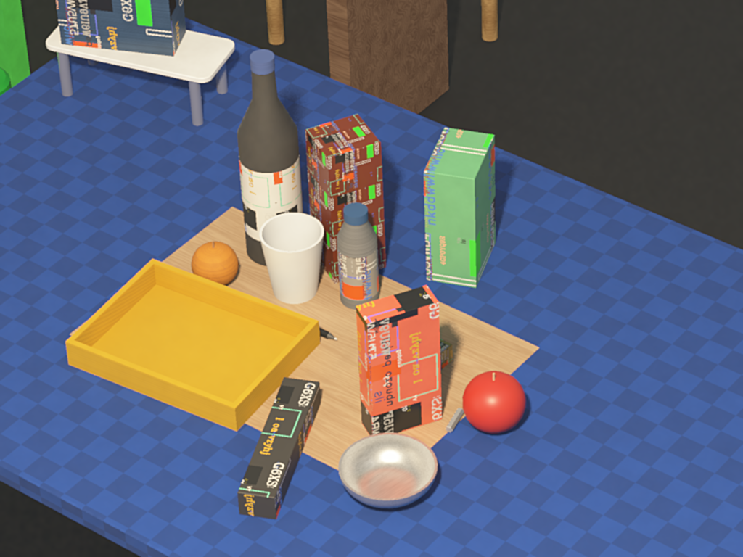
Give me the range from the camera to the bottle at x=267, y=156. Reply in plain English.
=> Looks like 3.62 m.
If you stretched a string from the tray at x=194, y=344 straight to the surface at x=273, y=436, how long would it be? Reply in plain English.
=> Looks like 0.24 m.
At what distance from the camera does the cup at x=292, y=255 appear? Reply in plain English.
=> Its depth is about 3.61 m.
What distance is the surface at x=272, y=89 from the camera at? Reply in plain English.
=> Roughly 3.59 m from the viewpoint.
How far from the camera would you say the box at x=344, y=182 is? Reply in plain English.
=> 3.61 m or so.
camera to the tray at x=194, y=344 distance pls
Reply in plain English.
=> That's 3.61 m.
The surface at x=700, y=80 or the surface at x=493, y=141: which one is nearer the camera? Reply in plain English.
=> The surface at x=493, y=141 sits closer.
